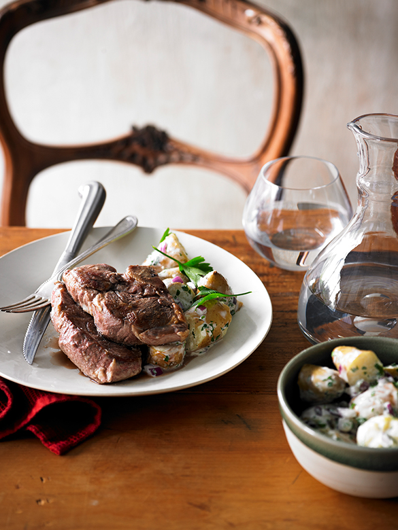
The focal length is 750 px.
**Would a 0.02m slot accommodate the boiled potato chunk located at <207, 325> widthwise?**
No.

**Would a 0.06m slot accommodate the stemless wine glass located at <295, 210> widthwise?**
No.

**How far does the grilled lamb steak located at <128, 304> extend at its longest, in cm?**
Tip to tip, the grilled lamb steak located at <128, 304> measures about 11.9cm.

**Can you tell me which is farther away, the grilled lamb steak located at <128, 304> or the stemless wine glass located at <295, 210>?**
In terms of distance to the camera, between the grilled lamb steak located at <128, 304> and the stemless wine glass located at <295, 210> the larger belongs to the stemless wine glass.

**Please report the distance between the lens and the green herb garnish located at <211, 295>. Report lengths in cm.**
The distance from the camera to the green herb garnish located at <211, 295> is 66.1cm.

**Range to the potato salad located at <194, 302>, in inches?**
From the lens, the potato salad located at <194, 302> is about 27.1in away.

